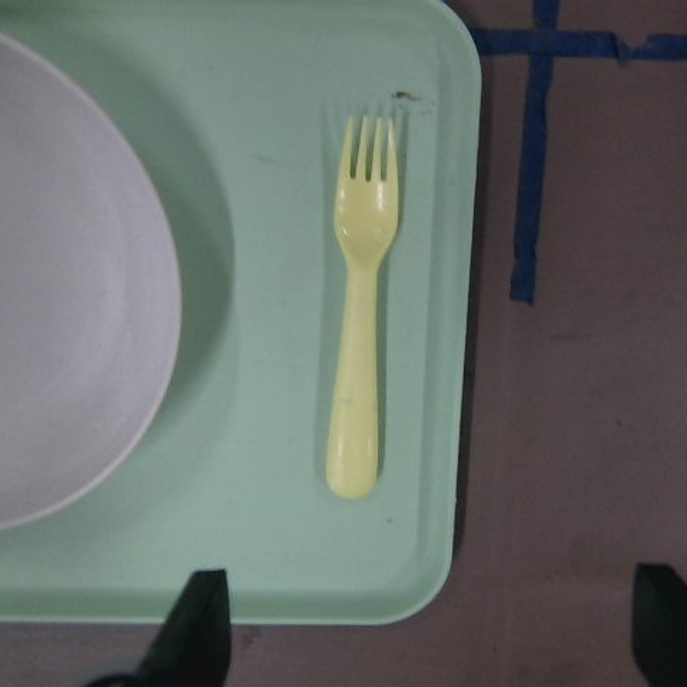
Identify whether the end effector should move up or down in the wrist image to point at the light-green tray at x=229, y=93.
Up.
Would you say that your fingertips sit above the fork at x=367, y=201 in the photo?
No.
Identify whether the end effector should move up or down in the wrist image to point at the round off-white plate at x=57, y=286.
Up.
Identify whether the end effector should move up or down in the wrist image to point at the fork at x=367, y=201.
Up.
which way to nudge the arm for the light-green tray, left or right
Left.
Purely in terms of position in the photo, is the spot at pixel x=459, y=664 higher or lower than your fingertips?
Lower.
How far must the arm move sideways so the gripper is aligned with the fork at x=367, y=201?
Left 1.7cm.
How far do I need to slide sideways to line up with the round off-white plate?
Left 14.2cm.
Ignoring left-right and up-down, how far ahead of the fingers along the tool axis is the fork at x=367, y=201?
11.5cm.
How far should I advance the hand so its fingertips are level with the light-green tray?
11.2cm.
